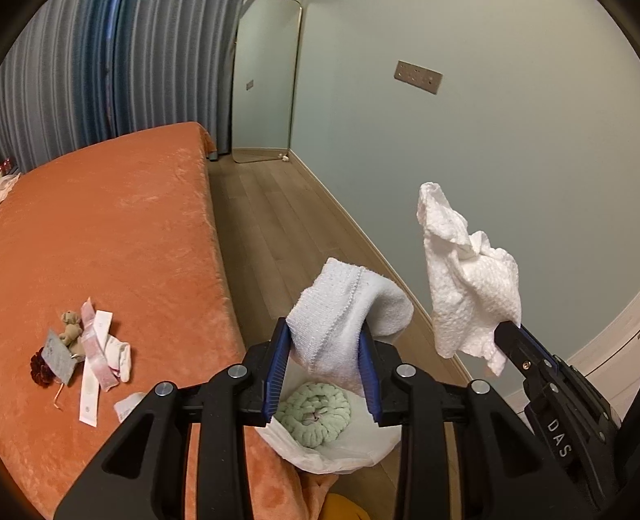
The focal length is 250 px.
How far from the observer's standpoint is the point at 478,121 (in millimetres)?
626

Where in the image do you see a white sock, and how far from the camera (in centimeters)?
[348,311], 11.1 centimeters

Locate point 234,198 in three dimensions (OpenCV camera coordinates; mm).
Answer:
(-545, -390, 1510)

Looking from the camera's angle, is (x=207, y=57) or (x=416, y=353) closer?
(x=416, y=353)

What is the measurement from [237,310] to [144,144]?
924mm

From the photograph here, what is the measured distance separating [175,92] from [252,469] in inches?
81.96

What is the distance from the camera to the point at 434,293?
0.14m

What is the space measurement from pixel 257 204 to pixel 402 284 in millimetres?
970

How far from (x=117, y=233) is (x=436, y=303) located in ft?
2.37

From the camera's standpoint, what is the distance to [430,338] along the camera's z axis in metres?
1.00

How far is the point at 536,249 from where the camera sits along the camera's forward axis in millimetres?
559

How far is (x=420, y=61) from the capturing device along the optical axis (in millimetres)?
722

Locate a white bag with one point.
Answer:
(340, 450)

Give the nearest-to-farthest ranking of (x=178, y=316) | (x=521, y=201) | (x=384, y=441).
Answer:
(x=384, y=441)
(x=178, y=316)
(x=521, y=201)

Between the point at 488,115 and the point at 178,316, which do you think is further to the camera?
the point at 488,115

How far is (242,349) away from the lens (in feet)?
1.40

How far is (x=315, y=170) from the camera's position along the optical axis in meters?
1.71

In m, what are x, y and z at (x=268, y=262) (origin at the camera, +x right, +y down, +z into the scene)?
(-0.248, 0.010, 1.197)

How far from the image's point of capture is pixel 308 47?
1375mm
